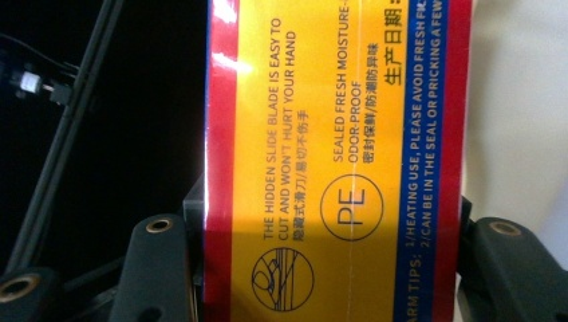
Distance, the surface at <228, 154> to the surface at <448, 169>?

approx. 0.050 meters

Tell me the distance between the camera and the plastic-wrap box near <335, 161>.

approx. 0.066 meters

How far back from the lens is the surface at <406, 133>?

approx. 0.065 meters

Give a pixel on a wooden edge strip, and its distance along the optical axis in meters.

I can't spot any wooden edge strip.

